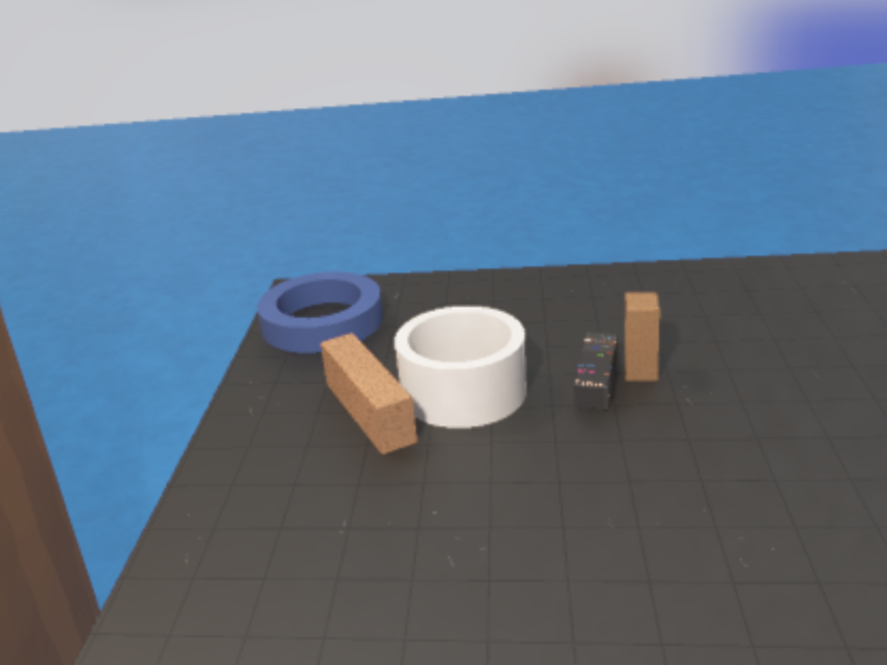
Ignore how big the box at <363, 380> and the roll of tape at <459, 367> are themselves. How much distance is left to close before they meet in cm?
1.2
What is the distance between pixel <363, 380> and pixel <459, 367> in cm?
6.9
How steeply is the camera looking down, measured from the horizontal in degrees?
29
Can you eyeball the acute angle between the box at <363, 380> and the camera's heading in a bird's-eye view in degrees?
25
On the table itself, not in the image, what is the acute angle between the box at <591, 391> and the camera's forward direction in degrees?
17
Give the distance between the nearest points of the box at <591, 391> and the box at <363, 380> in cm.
11.6
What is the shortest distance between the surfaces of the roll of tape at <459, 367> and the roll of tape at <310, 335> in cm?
7.7
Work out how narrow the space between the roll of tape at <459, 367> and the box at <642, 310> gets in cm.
7.3
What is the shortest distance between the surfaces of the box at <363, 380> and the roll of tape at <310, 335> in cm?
5.0
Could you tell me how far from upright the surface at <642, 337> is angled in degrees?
0
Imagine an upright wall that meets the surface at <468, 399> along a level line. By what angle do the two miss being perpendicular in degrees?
90
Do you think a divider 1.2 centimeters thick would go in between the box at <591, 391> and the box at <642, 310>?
No
